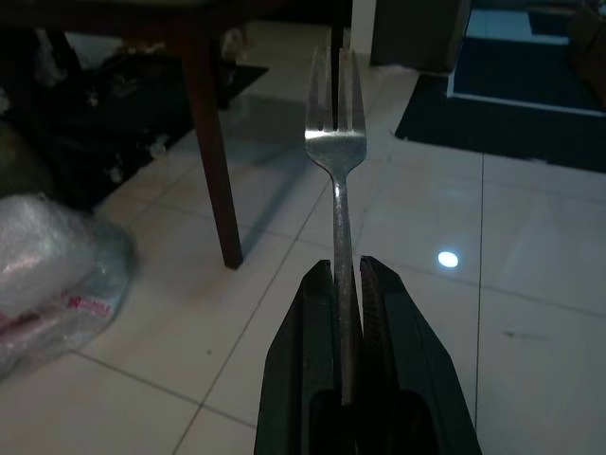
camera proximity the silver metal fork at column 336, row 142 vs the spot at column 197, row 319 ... silver metal fork at column 336, row 142
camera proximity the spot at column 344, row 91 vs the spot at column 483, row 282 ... spot at column 344, row 91
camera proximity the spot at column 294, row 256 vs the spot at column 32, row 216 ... spot at column 32, row 216
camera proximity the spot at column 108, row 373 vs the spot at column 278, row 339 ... spot at column 278, row 339
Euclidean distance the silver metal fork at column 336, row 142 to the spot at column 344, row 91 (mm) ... 25
